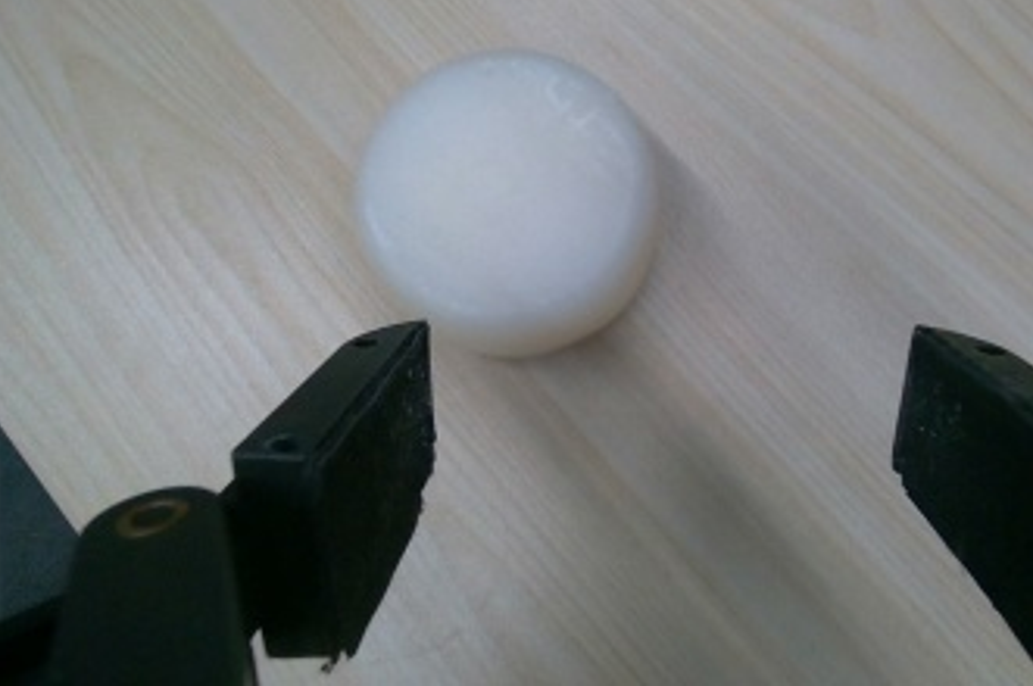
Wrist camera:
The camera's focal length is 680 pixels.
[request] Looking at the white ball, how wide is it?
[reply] Something like 61 millimetres.
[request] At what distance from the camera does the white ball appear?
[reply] I'd estimate 138 millimetres.
